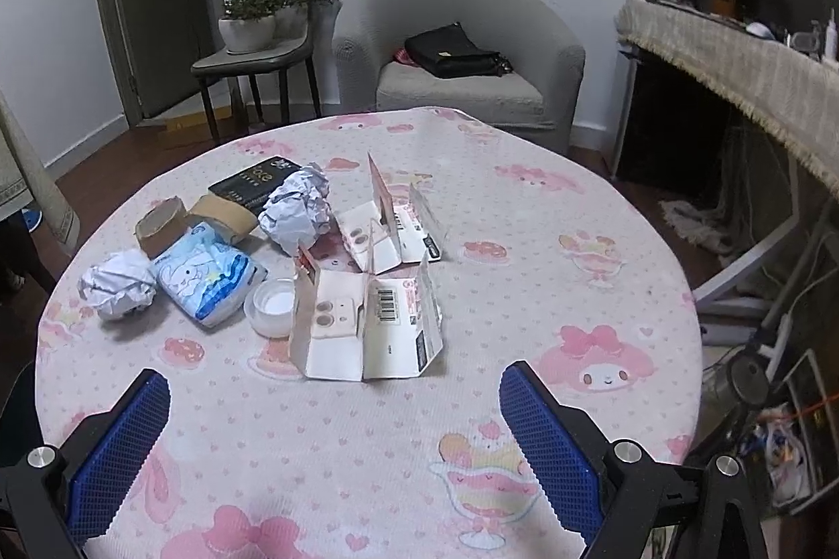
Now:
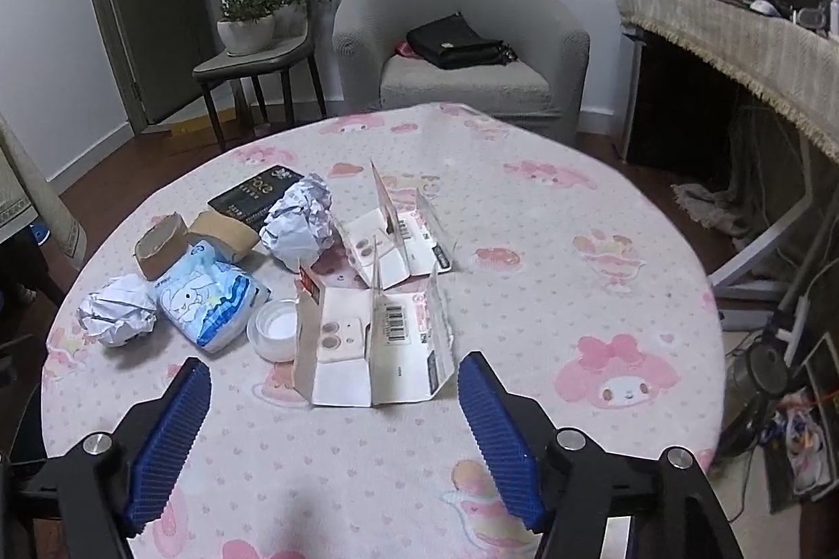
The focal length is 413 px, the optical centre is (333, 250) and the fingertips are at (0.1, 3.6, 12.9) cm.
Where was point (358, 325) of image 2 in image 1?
[351, 305]
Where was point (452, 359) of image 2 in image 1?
[440, 339]
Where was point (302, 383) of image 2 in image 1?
[296, 357]
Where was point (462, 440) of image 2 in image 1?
[449, 415]
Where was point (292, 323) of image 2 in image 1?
[289, 300]
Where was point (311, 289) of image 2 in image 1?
[308, 268]
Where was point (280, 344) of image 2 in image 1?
[277, 319]
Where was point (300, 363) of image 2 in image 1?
[295, 338]
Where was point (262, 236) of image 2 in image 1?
[261, 220]
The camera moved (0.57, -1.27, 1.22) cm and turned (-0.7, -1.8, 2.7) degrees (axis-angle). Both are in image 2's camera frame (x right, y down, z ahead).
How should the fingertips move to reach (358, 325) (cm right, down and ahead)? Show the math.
In image 1: (351, 305)
Lens distortion: small
With the camera's turn undone = (351, 305) rotated by (0.7, 1.8, -2.7) degrees = (366, 299)
Shift in y = 299 - 325 = -26 px
Pixels from centre = 299 - 250 = 49 px
Depth = (focal length · move down - pixels from centre · move ahead) / shift = (413 · (-1.27) - 49 · 1.22) / (-26) = (-524.51 - 59.78) / (-26) = -584.29 / (-26) = 22.5 cm
Right of the camera = (x - centre x) · depth / focal length = (358 - 333) · 22.5 / 413 = 1.4 cm
Down from the camera = (y - centre y) · depth / focal length = (325 - 250) · 22.5 / 413 = 4.1 cm
From the fingertips = (right, down, depth) - fingertips = (1.4, 4.1, 22.5) - (0.1, 3.6, 12.9) = (1.3, 0.5, 9.6) cm
Would closing now pinch that exact spot? no
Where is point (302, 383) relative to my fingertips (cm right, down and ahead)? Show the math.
In image 1: (296, 357)
Lens distortion: too large to triangulate
Depth by eye ≈ 18.9 cm
Right of the camera ≈ -1.5 cm
Down from the camera ≈ 6.4 cm
From the fingertips = (right, down, depth) - fingertips = (-1.5, 6.4, 18.9) - (0.1, 3.6, 12.9) = (-1.6, 2.8, 6.0) cm
Would closing now pinch that exact spot? no
